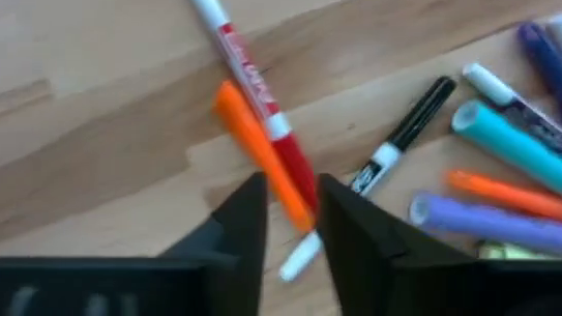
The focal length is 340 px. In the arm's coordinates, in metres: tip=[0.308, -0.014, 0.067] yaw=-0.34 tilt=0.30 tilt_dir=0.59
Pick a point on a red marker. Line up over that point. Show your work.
Red marker: at (262, 103)
Going straight down, the gripper lands at: (264, 157)
Gap right in the picture ~ -0.001 m
Gap up in the picture ~ 0.027 m
Picture right, in the arm's axes = (cos(yaw), sin(yaw)) = (cos(-0.34), sin(-0.34)) = (0.943, -0.333)
Picture up, in the arm's axes = (-sin(yaw), cos(yaw)) = (0.333, 0.943)
Move = gap right * picture right + gap up * picture up = -0.001 * (0.943, -0.333) + 0.027 * (0.333, 0.943) = (0.008, 0.026) m
Target = tip + move = (0.308, -0.014) + (0.008, 0.026) = (0.316, 0.012) m
Distance to move = sqrt(0.008**2 + 0.026**2) = 0.027 m
Lined up to begin with (within 0.02 m)? 0.027 >= 0.02, so no
